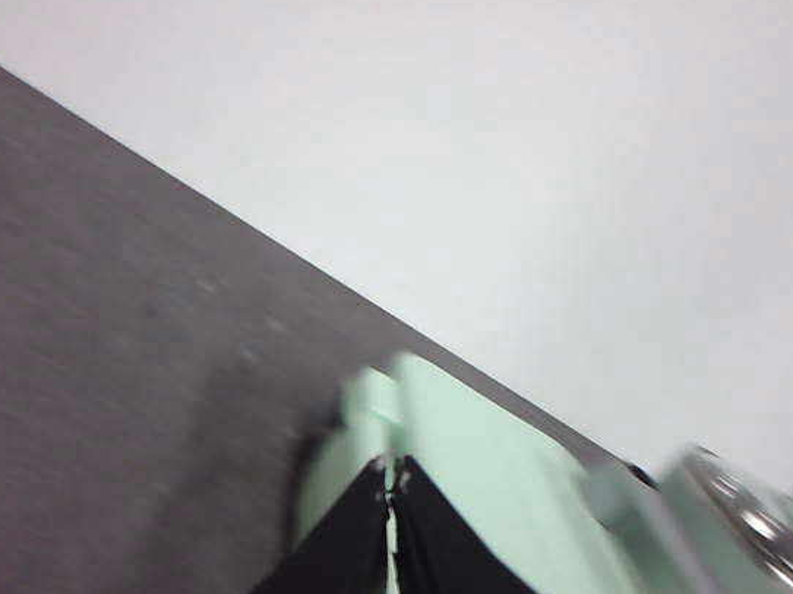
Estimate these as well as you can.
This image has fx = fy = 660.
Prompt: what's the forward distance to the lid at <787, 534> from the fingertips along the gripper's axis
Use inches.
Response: 9.3 in.

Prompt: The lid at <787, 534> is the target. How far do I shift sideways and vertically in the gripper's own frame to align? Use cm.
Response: Right by 24.5 cm, down by 20.0 cm.

